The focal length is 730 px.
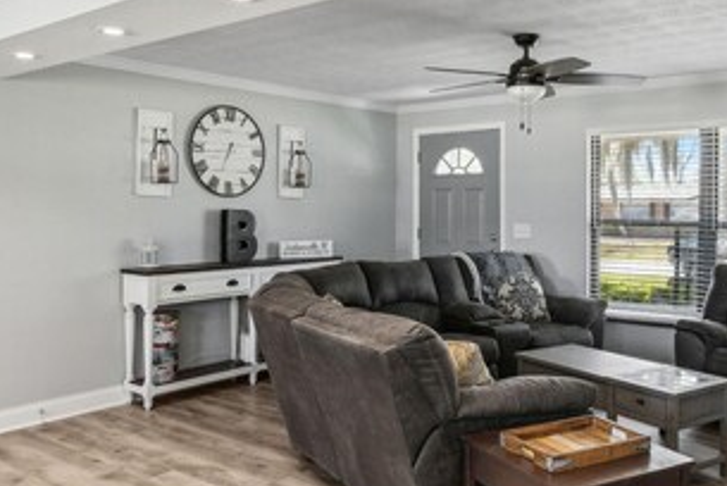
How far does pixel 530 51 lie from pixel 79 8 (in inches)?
111

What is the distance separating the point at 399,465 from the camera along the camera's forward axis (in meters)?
2.79

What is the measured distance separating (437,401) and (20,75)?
347 cm

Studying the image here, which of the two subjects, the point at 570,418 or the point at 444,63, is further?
the point at 444,63

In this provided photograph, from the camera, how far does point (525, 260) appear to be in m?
6.21

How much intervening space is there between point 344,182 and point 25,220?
3.02 m

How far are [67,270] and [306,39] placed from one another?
222 cm

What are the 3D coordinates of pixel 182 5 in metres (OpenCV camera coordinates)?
(-0.71, -0.94, 2.92)

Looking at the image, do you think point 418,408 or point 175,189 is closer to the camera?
point 418,408

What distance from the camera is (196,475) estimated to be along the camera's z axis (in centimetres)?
388

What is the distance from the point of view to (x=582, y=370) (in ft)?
12.4

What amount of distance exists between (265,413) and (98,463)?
47.8 inches

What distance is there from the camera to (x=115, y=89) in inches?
207

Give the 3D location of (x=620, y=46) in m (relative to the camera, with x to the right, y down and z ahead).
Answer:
(1.64, -1.25, 4.50)

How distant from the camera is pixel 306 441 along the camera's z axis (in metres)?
3.80

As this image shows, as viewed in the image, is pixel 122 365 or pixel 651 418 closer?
pixel 651 418

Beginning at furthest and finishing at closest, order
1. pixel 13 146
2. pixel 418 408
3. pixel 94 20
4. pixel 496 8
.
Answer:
pixel 13 146 > pixel 496 8 > pixel 94 20 > pixel 418 408

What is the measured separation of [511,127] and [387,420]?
14.3 feet

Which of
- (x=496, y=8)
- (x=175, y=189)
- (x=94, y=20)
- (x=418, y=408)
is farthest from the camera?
(x=175, y=189)

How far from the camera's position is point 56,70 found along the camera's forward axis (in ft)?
16.1

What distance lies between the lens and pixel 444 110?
278 inches

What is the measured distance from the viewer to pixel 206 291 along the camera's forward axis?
544 centimetres

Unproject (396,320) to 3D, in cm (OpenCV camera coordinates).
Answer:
(13, 29, 280)
